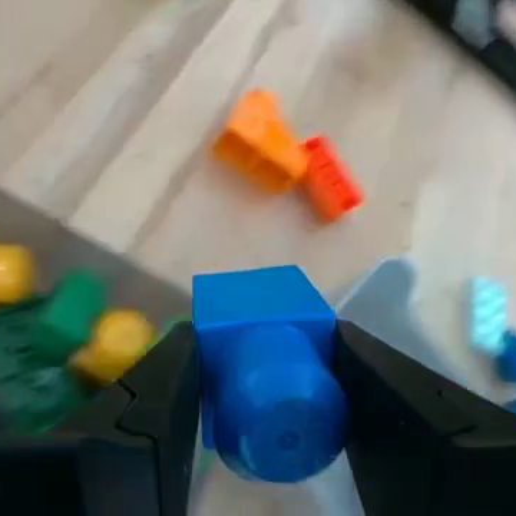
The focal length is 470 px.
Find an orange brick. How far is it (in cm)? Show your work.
Pixel: (258, 145)
Endpoints: (231, 117), (305, 165)
Apparent span = √((305 - 231)² + (165 - 117)²) = 88 px
Physical span ≈ 6.3 cm
Distance from the camera = focal length · physical span / apparent span = 470 · 6.3 / 88 = 33.6 cm
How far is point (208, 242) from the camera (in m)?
0.317
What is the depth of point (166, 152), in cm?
32.7
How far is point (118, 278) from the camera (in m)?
0.212
